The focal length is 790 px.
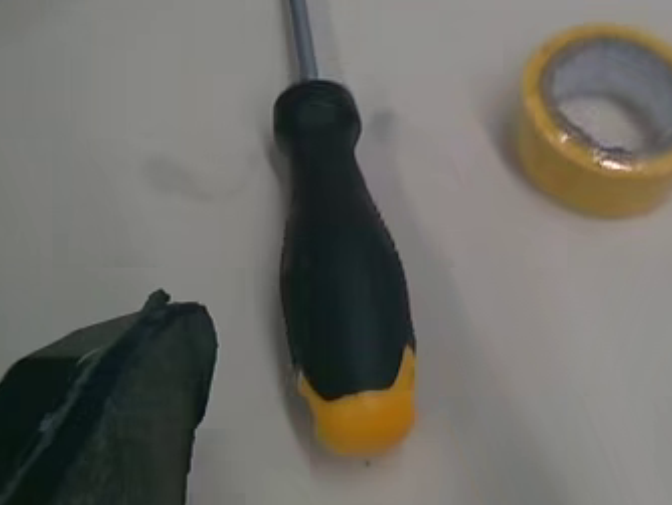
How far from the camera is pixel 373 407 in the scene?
0.143m

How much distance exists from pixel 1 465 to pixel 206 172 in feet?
0.449

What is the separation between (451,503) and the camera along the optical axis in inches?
6.08

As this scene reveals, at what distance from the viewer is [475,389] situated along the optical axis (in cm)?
16.7

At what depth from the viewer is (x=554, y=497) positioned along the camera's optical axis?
6.02 inches

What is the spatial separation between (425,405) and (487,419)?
0.013m

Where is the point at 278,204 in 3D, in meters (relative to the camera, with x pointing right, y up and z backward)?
(-0.013, 0.011, -0.192)

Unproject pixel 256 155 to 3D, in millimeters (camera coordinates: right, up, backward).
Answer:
(-19, 24, -198)

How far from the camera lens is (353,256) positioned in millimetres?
158

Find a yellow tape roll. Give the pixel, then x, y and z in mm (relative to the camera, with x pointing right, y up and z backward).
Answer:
(614, 119), at (69, 33, -189)

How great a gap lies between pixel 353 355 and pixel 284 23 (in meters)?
0.112

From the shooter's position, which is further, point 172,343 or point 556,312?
point 556,312

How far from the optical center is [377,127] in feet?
0.665

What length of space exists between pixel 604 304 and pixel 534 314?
0.056 feet

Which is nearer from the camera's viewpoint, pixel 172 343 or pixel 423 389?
pixel 172 343

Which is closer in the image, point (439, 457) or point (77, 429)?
point (77, 429)

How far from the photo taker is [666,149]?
6.93 inches

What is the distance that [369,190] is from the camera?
0.194 meters
